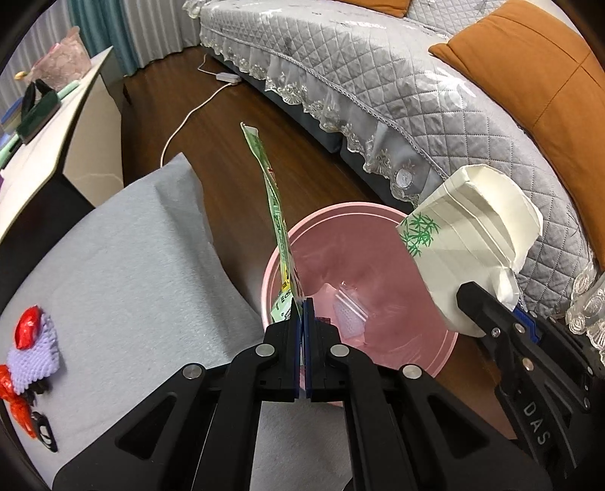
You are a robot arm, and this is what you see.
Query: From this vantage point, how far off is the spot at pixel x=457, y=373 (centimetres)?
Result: Its depth is about 45.1 centimeters.
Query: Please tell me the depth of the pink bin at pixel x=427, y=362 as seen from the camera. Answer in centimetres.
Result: Close to 23.4 centimeters.
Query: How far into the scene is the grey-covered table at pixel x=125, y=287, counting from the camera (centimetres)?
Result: That's 19.6 centimeters.
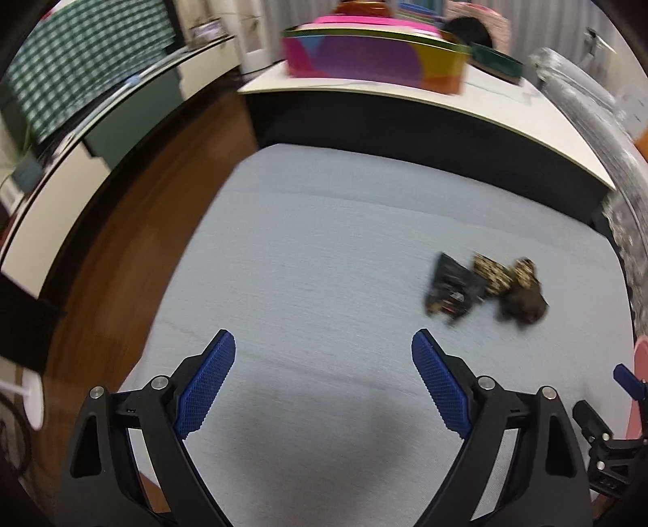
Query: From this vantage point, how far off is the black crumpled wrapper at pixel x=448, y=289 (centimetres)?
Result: Its depth is about 19.8 centimeters.
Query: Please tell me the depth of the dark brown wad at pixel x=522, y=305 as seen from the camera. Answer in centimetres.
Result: Close to 17.2 centimeters.
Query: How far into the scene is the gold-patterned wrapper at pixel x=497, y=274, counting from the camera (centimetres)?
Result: That's 19.4 centimeters.
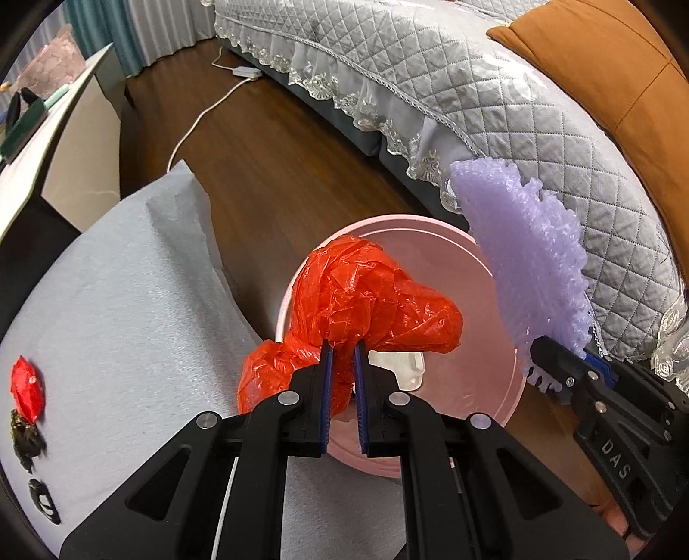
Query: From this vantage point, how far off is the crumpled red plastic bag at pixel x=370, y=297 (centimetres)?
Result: Its depth is about 10.6 centimeters.
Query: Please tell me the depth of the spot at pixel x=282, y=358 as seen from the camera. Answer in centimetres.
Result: Close to 13.4 centimeters.
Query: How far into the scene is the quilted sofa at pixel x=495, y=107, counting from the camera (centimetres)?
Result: That's 23.9 centimeters.
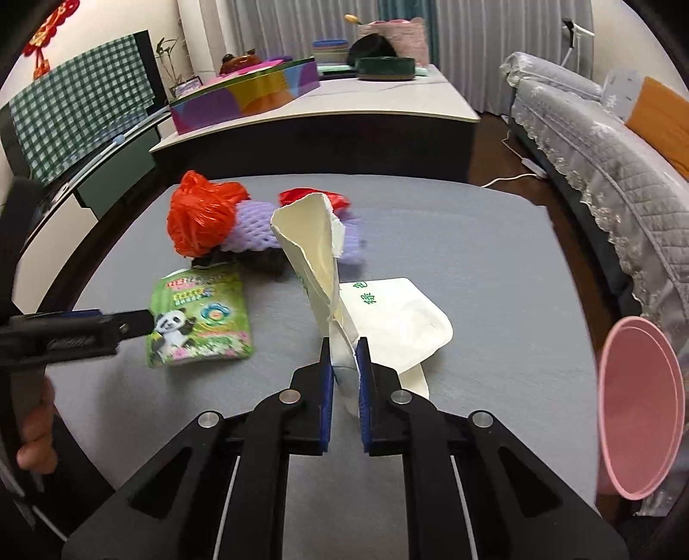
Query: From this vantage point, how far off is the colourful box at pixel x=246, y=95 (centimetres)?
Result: Its depth is about 31.5 centimeters.
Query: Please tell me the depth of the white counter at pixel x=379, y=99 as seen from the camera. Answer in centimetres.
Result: Close to 32.1 centimeters.
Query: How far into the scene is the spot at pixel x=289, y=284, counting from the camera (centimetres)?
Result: That's 24.5 centimeters.
